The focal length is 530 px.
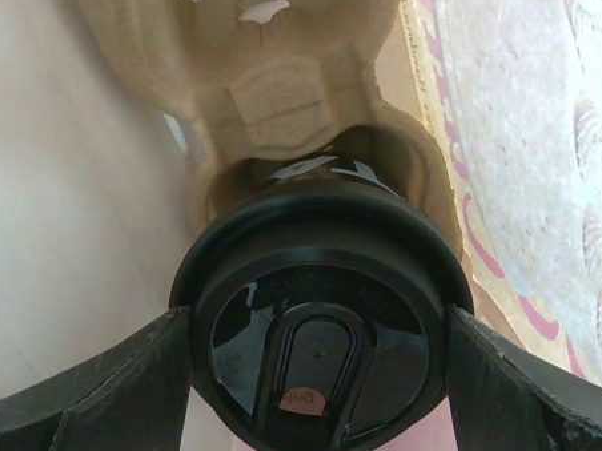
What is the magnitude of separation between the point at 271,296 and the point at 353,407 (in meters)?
0.04

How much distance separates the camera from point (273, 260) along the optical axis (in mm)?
127

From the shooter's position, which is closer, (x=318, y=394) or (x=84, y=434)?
(x=84, y=434)

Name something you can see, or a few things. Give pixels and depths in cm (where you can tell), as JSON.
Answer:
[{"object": "cardboard cup carrier", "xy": [261, 36]}, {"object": "takeout coffee", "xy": [320, 334], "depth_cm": 13.6}]

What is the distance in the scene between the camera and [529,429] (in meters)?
0.08

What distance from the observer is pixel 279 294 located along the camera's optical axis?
134 millimetres

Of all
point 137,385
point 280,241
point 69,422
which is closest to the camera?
point 69,422

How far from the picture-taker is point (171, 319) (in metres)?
0.13

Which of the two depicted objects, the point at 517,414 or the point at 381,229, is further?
the point at 381,229

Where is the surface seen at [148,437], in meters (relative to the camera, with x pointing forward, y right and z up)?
(0.106, -0.031, -0.044)

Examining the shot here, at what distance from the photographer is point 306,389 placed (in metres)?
0.14

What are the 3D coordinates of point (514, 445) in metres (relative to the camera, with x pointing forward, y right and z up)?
(0.090, 0.039, -0.040)

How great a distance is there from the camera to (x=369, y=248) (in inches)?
5.13

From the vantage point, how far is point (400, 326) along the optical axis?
0.13m

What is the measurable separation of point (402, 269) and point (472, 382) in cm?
3.1

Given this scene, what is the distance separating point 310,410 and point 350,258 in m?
0.05

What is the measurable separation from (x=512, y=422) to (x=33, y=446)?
7.7 centimetres

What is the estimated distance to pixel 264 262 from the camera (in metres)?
0.13
